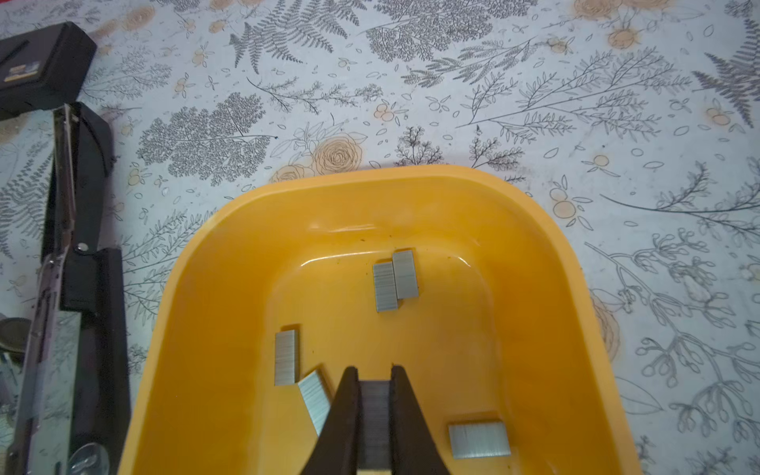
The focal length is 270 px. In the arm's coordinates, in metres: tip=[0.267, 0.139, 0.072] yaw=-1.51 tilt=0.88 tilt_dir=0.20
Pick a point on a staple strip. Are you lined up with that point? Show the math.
Staple strip: at (373, 424)
Going straight down, the gripper lands at: (372, 382)
Error right in the picture ≈ 0.003 m
Error up in the picture ≈ -0.008 m
Picture right, in the arm's axes = (cos(yaw), sin(yaw)) = (cos(-1.51), sin(-1.51)) = (0.061, -0.998)
Picture up, in the arm's axes = (-sin(yaw), cos(yaw)) = (0.998, 0.061)
Move = error right × picture right + error up × picture up = 0.003 × (0.061, -0.998) + (-0.008) × (0.998, 0.061) = (-0.008, -0.003) m
Goal = tip + move = (0.267, 0.139) + (-0.008, -0.003) = (0.259, 0.136) m
Distance to move = √((-0.008)² + (-0.003)²) = 0.009 m
Lined up (within 0.02 m)? 0.009 < 0.02, so yes
